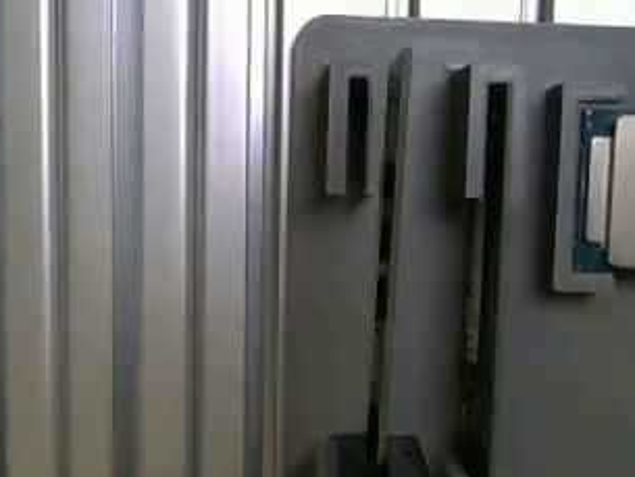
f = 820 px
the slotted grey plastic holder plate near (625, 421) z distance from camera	24.2 centimeters.
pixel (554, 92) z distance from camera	22.9 centimeters.
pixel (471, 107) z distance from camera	21.1 centimeters.
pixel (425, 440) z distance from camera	23.9 centimeters.
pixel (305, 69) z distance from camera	23.2 centimeters.
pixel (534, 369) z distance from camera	24.0 centimeters.
